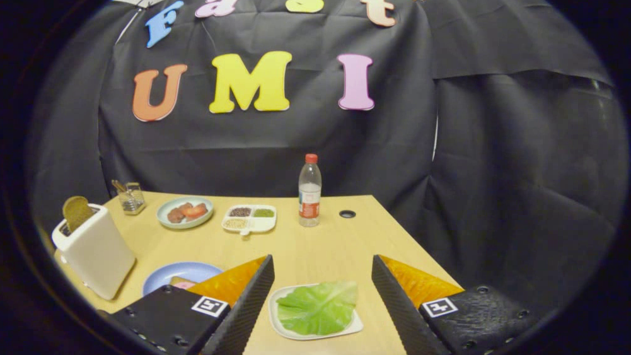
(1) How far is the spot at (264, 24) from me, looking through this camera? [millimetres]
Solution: 653 millimetres
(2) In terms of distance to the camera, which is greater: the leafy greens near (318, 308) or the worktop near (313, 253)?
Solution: The worktop
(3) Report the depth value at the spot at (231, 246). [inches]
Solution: 18.1 inches
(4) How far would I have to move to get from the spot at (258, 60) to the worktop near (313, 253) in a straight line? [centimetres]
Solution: 87.4 centimetres
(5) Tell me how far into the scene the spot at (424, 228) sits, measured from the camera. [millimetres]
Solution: 938 millimetres
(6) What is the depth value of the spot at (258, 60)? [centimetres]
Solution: 72.4 centimetres
